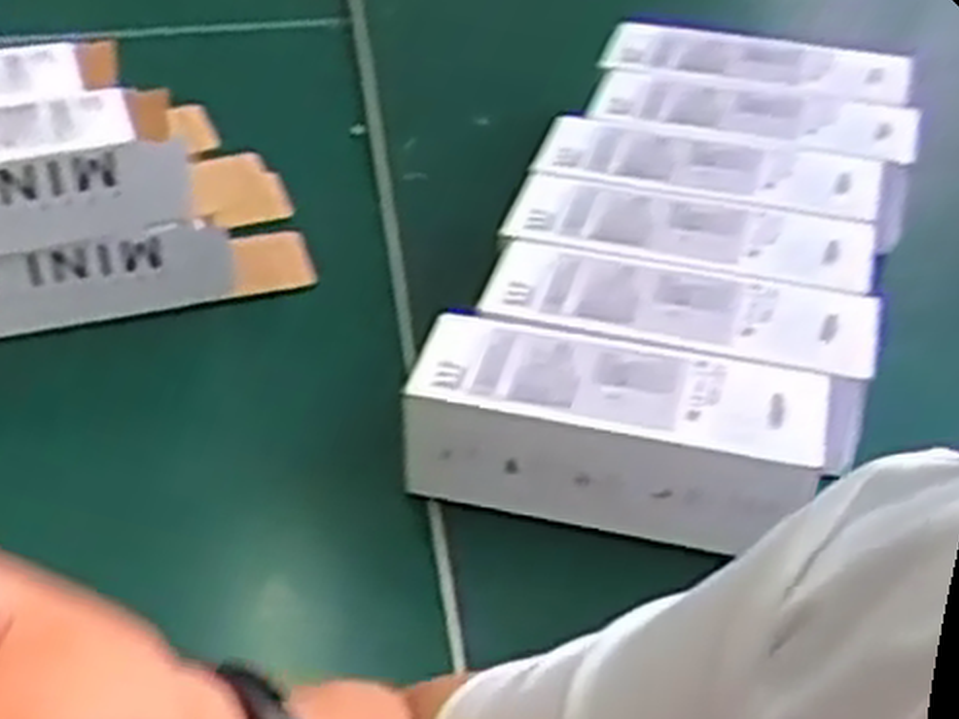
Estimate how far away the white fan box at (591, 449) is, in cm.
60.9
